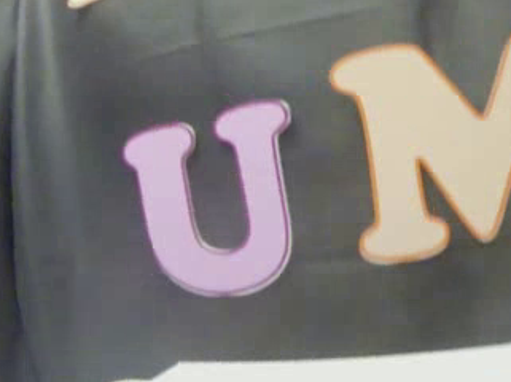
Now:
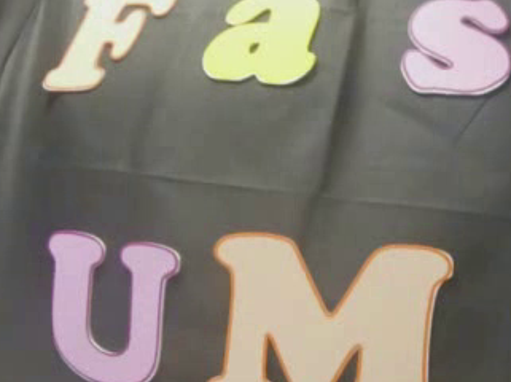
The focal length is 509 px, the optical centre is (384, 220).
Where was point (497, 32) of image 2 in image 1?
out of view
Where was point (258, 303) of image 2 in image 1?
[397, 124]
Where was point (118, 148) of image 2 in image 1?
[177, 27]
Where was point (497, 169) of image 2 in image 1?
out of view
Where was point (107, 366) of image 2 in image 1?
[230, 267]
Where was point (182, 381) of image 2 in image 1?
[324, 252]
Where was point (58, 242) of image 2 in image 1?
[134, 148]
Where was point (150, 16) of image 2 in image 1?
out of view
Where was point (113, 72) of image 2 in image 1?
out of view
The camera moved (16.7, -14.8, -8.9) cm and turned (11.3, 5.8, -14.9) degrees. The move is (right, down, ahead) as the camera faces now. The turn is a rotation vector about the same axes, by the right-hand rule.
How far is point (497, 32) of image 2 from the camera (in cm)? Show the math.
Match in image 1: out of view, so can't triangulate
Depth ≈ 86.2 cm
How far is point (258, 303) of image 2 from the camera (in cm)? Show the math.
Match in image 1: (397, 124)
Lens distortion: too large to triangulate
Depth ≈ 79.7 cm
